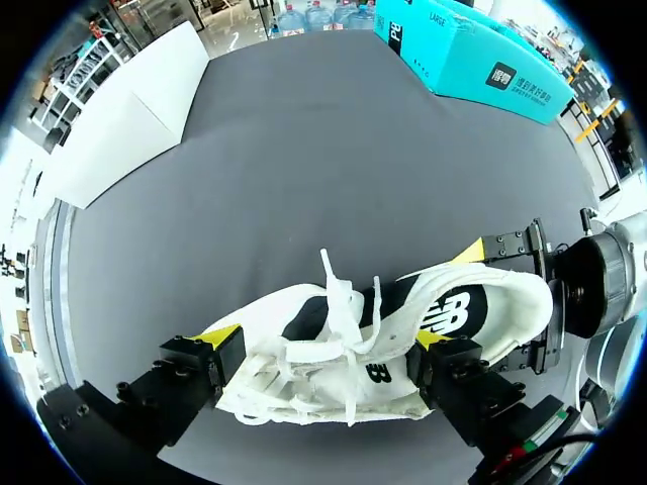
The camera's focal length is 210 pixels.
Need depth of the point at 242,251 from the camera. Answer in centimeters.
20.8

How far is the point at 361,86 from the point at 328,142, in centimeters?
12.8

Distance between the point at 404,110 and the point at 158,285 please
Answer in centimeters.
39.6

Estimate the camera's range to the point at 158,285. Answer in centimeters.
20.8

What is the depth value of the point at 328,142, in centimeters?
22.6

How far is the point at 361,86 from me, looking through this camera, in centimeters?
24.5

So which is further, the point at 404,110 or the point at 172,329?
point at 404,110

